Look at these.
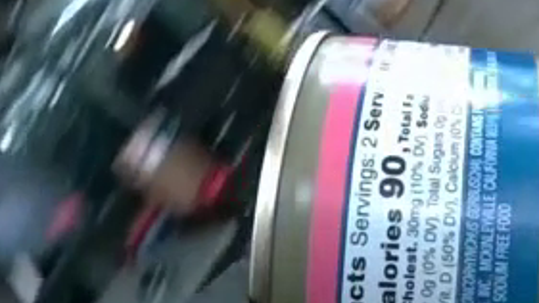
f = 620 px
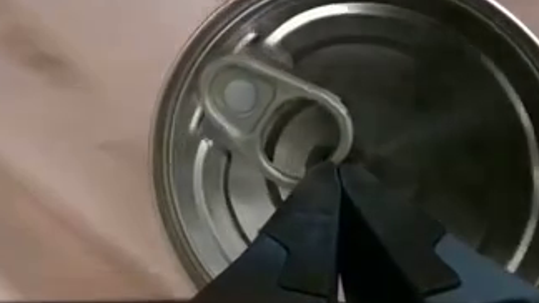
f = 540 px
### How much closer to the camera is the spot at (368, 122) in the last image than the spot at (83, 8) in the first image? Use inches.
145.4

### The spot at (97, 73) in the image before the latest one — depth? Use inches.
149.5

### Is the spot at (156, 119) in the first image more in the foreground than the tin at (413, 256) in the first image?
no

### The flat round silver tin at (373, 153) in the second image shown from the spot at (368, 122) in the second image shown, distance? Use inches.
0.3

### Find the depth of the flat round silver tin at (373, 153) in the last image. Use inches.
5.5

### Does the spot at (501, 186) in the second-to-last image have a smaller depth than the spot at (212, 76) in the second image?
yes

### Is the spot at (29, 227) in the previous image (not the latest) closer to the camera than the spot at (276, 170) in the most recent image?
no

